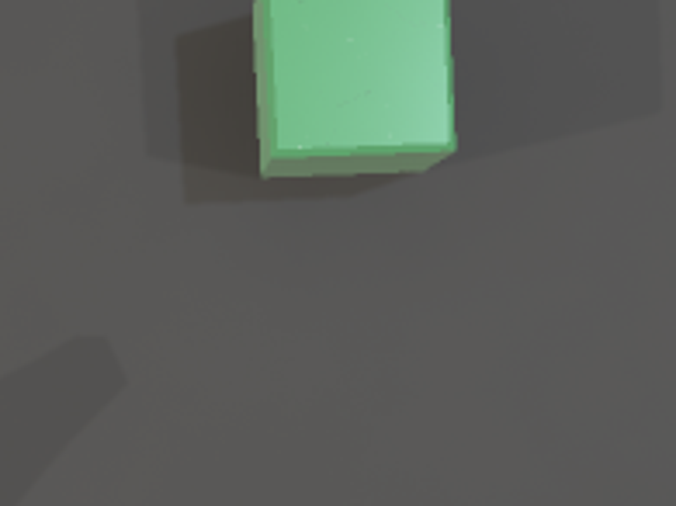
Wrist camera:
**Question:** Looking at this photo, what's the depth of the block at 351,67, in mm? Tell me briefly.
**Answer:** About 219 mm.

**Question:** In this picture, how far from the camera is the point at 629,57, in mm? Tell me briefly.
**Answer:** 262 mm from the camera.

**Question:** What's the distance between the block at 351,67 and the point at 19,469, in mm? Tell me briefly.
**Answer:** Estimated: 109 mm.

**Question:** How far off is the point at 608,310 from whoever took this picture, in mm? Answer in a sentence.
**Answer:** The camera is 259 mm from the point at 608,310.

**Question:** Tell me the distance between the point at 119,213 and the point at 629,57. Answer in mm. Answer in a sentence.
**Answer:** My estimate is 116 mm.

**Question:** The point at 19,469 is how far from the camera, in mm? Answer in a sentence.
**Answer:** The camera is 242 mm from the point at 19,469.

**Question:** What depth does the camera see the point at 136,161 at, in mm? Tell me briefly.
**Answer:** Roughly 248 mm from the viewpoint.

**Question:** What distance separates the point at 119,213 from the camera, in mm? Answer in a sentence.
**Answer:** I'd estimate 247 mm.

